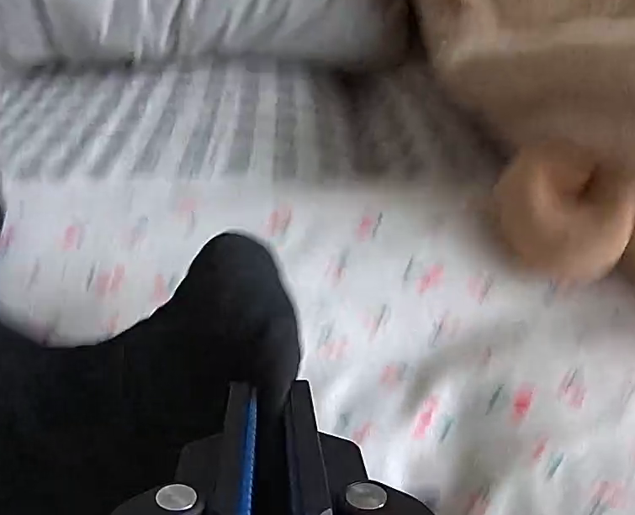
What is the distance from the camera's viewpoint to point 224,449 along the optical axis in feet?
0.293

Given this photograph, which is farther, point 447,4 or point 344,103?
point 344,103

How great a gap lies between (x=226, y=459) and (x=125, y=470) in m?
0.083

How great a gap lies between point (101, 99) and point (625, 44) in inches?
15.91

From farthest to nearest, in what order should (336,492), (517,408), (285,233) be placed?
(285,233) → (517,408) → (336,492)

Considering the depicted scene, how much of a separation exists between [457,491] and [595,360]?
9.0 cm

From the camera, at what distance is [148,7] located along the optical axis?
15.16 inches

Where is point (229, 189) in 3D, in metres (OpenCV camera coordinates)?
(-0.053, -0.041, 0.306)

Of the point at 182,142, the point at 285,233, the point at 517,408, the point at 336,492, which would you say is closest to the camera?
the point at 336,492

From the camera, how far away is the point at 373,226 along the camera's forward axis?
0.892ft

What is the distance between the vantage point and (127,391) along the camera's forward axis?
166 millimetres

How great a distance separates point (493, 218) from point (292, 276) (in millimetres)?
122

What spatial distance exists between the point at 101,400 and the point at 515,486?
0.155 metres

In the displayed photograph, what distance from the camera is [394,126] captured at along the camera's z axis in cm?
41.8

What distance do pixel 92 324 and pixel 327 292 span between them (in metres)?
0.106

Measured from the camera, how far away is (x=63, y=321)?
215 millimetres

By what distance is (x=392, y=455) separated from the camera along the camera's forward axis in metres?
0.177

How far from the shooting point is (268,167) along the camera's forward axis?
0.335m

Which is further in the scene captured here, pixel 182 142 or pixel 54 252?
pixel 182 142

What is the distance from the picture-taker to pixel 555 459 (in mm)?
175

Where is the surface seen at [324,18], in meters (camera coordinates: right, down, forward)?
(0.009, -0.202, 0.408)

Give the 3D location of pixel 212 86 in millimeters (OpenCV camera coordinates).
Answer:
(-90, -151, 431)

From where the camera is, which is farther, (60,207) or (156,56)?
(156,56)
